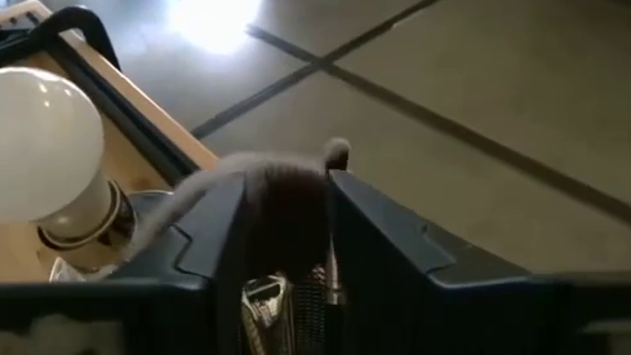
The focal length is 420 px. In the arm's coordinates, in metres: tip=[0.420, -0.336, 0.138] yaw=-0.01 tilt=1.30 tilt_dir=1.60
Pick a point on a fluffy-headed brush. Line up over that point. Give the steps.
Fluffy-headed brush: pixel (276, 195)
Going straight down, the gripper lands at: (299, 233)
Error right in the picture ≈ -0.005 m
Error up in the picture ≈ 0.007 m
Picture right, in the arm's axes = (cos(yaw), sin(yaw)) = (cos(-0.01), sin(-0.01)) = (1.000, -0.010)
Picture up, in the arm's axes = (-sin(yaw), cos(yaw)) = (0.010, 1.000)
Move = error right × picture right + error up × picture up = -0.005 × (1.000, -0.010) + 0.007 × (0.010, 1.000) = (-0.005, 0.007) m
New position = tip + move = (0.420, -0.336) + (-0.005, 0.007) = (0.415, -0.329) m
Distance to move = √((-0.005)² + 0.007²) = 0.009 m
Lined up before moving (within 0.02 m)? 0.009 < 0.02, so yes
